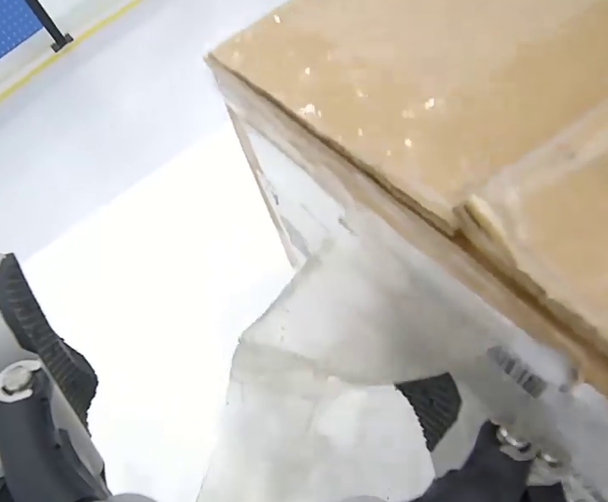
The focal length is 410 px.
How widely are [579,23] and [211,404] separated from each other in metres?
0.238

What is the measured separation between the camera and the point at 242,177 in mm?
341

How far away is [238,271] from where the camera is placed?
0.289m

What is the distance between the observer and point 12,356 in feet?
0.249

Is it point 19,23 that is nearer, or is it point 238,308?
point 238,308

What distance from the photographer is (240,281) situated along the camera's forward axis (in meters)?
0.284

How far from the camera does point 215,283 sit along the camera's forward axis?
287 mm

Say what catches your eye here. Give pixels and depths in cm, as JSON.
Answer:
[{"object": "box", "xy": [521, 66], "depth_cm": 12.0}, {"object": "table", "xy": [123, 287], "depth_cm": 30.3}]

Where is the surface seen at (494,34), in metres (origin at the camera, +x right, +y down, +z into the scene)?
(0.057, -0.065, 0.130)

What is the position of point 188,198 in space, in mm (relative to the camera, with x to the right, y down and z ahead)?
(-98, -45, 342)

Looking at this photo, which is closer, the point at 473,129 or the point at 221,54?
the point at 473,129

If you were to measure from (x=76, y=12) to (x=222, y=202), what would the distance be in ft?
8.965

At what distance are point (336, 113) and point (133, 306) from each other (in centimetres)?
23.2

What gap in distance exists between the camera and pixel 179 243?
0.316 meters

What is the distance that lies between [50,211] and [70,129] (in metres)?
0.500

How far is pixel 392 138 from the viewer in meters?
0.114

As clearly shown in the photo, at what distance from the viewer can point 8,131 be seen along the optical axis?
74.07 inches
